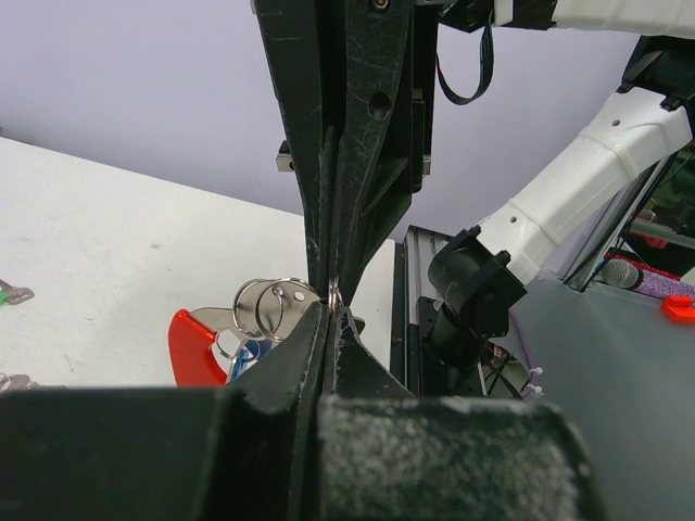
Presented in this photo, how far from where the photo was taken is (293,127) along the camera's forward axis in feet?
0.542

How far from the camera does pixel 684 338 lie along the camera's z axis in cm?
67.4

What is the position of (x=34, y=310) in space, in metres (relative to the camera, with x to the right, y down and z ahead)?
(-0.309, 0.045, 0.419)

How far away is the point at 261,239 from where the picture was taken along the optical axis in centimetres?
62.1

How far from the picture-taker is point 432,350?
487 mm

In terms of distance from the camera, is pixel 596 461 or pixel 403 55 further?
pixel 596 461

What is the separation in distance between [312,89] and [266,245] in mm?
463

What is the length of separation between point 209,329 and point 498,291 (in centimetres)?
30.2

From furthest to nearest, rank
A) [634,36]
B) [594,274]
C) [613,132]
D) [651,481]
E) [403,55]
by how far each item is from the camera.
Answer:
[594,274]
[634,36]
[651,481]
[613,132]
[403,55]

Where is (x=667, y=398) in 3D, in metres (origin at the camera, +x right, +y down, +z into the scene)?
(0.410, 0.170, 0.537)

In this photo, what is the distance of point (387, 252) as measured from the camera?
0.678 m

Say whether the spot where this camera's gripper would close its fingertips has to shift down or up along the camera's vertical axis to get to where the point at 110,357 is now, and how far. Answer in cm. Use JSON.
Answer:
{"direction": "down", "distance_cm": 6.9}

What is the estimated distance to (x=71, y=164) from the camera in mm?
671

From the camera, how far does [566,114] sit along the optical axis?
0.622m

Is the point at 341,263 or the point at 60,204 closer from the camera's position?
the point at 341,263

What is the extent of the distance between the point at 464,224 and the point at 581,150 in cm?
34.9

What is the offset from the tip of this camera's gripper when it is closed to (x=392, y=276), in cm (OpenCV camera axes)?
(7.4, -0.1, 47.5)

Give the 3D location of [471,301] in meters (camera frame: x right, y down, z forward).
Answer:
(0.120, 0.034, 0.406)

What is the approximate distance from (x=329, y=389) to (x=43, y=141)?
88.9 cm

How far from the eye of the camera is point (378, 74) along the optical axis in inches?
6.06

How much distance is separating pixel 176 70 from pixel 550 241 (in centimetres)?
59.4

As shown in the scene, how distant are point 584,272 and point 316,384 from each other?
74.3 cm

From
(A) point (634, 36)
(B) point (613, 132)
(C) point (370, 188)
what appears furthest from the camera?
(A) point (634, 36)

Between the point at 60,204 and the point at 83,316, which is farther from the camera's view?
the point at 60,204

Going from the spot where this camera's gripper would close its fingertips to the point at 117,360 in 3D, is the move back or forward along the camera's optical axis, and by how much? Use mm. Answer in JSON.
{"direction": "forward", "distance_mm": 245}

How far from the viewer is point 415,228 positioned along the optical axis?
2.478 ft

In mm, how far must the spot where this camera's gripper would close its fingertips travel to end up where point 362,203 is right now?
45
